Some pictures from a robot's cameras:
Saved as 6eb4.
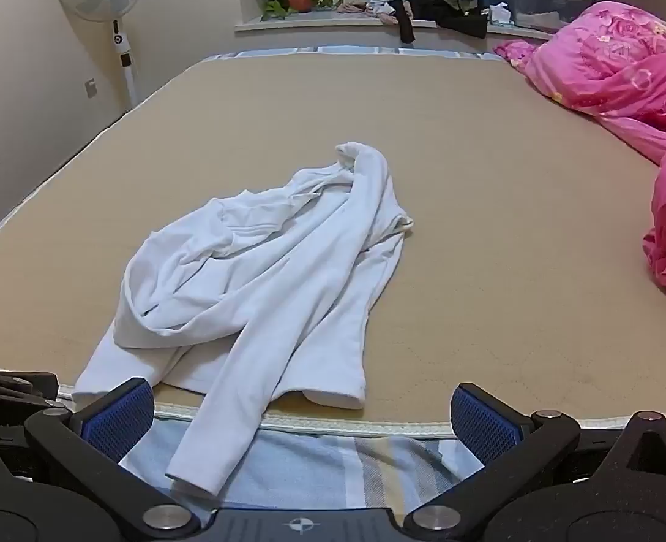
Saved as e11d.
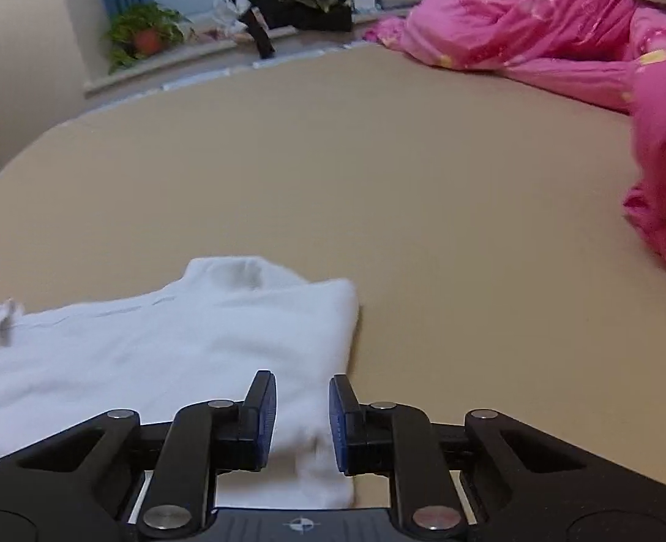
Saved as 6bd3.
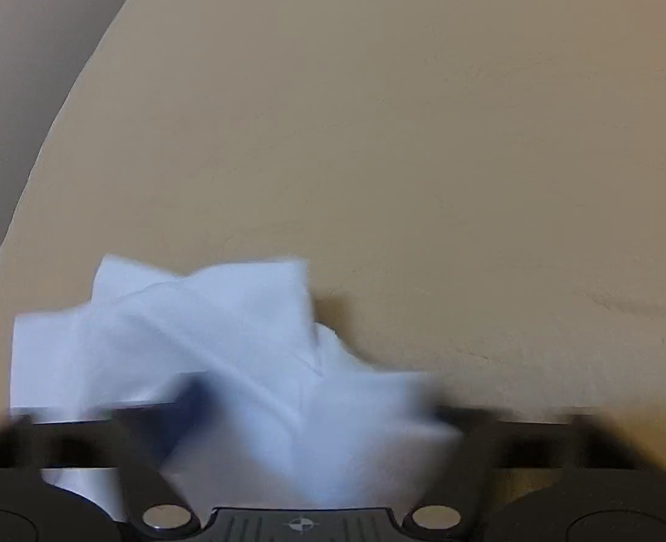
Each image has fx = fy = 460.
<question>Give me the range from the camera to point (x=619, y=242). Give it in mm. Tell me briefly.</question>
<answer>About 135mm from the camera.</answer>
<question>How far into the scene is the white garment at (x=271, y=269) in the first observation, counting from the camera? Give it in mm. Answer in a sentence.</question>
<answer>That's 500mm.</answer>
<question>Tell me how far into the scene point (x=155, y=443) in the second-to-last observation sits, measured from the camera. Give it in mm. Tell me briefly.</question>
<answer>Estimated at 84mm.</answer>
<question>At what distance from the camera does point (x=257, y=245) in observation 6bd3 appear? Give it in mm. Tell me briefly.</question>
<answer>About 222mm.</answer>
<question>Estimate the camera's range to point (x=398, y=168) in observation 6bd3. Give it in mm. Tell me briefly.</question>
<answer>Approximately 191mm.</answer>
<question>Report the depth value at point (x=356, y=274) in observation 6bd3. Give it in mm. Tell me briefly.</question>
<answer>About 187mm.</answer>
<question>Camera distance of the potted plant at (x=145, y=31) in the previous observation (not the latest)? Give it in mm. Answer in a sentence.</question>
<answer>Its depth is about 1867mm.</answer>
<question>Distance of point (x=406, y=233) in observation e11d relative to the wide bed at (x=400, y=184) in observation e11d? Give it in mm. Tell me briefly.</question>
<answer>Straight line: 103mm.</answer>
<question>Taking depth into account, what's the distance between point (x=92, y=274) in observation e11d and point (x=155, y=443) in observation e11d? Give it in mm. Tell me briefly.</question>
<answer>About 418mm, straight-line.</answer>
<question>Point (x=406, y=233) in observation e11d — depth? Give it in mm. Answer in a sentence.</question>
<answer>The camera is 411mm from point (x=406, y=233) in observation e11d.</answer>
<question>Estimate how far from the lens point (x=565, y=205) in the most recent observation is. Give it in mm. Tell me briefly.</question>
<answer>Approximately 149mm.</answer>
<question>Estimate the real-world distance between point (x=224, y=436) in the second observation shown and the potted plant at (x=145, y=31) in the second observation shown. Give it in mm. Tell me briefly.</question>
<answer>approx 2310mm</answer>
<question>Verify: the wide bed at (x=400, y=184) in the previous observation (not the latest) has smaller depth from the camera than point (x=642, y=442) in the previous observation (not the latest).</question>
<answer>nope</answer>
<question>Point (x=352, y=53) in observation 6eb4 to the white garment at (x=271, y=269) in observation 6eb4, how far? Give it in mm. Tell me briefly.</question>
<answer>About 1299mm.</answer>
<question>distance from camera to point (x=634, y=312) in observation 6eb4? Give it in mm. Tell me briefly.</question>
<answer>Approximately 484mm.</answer>
